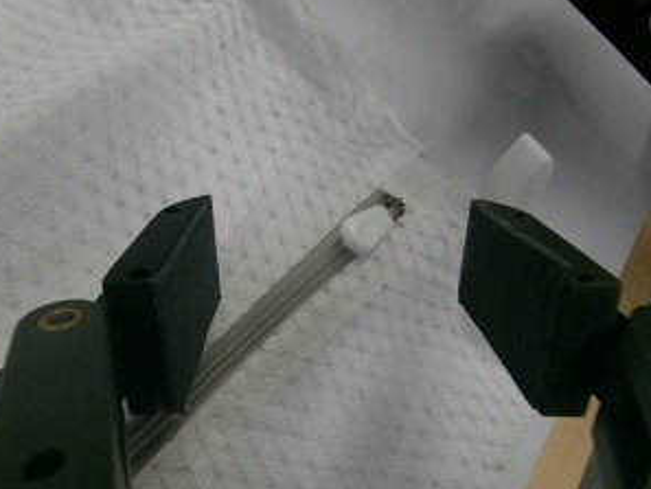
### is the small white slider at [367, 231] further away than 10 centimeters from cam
yes

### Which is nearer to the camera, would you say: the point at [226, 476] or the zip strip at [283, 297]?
the point at [226, 476]

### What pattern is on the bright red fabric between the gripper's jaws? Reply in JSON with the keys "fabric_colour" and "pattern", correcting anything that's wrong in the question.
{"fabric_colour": "white, not bright red", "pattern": "criss-cross diamond texture"}

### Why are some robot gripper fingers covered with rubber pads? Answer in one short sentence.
Rubber adds friction, so objects are less likely to slip.

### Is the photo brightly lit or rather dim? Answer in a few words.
Rather dim, with muted colours.

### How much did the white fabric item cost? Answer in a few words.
Can't tell from the photo.

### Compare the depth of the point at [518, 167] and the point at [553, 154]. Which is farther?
the point at [553, 154]

